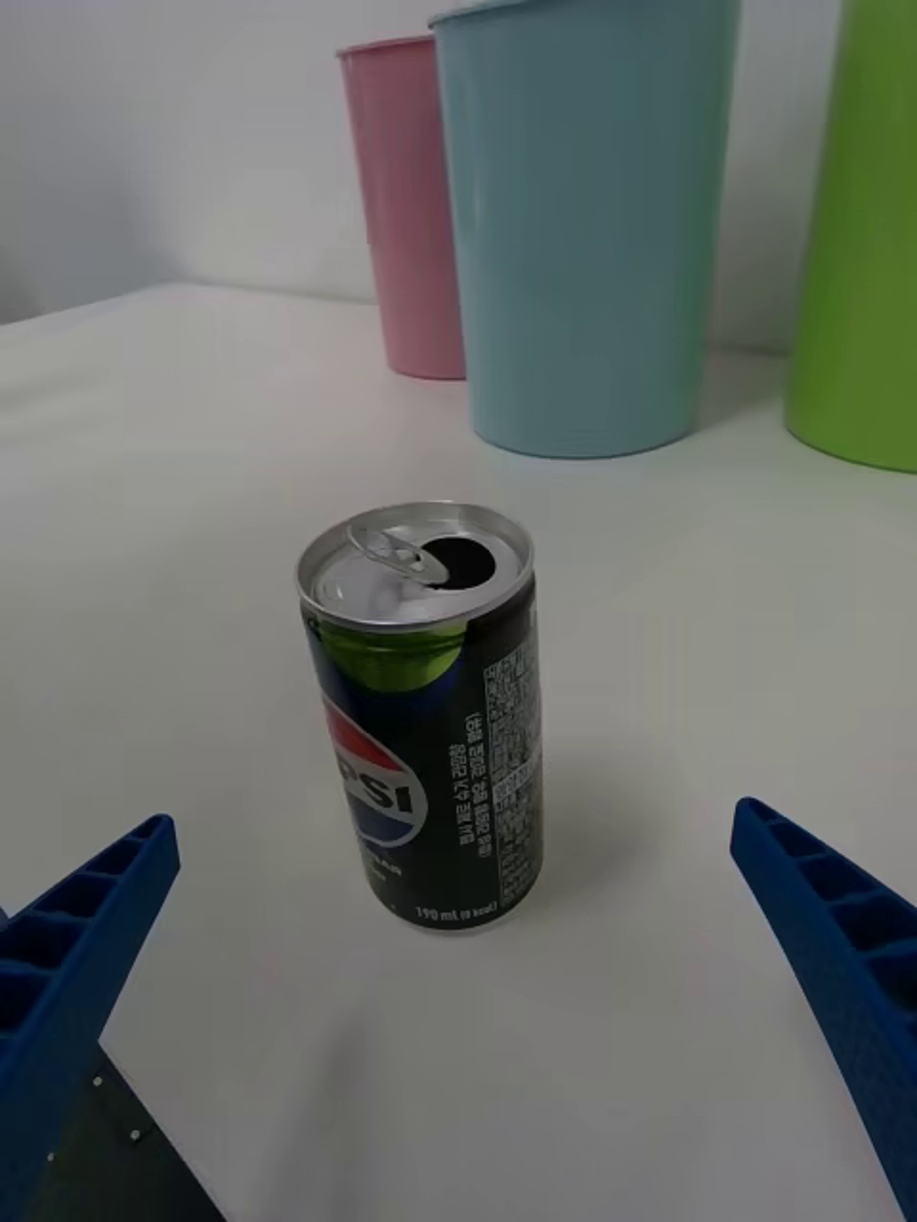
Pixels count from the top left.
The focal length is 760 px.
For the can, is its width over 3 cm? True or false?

True

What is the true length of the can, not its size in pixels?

11.0 cm

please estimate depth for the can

15.5 cm

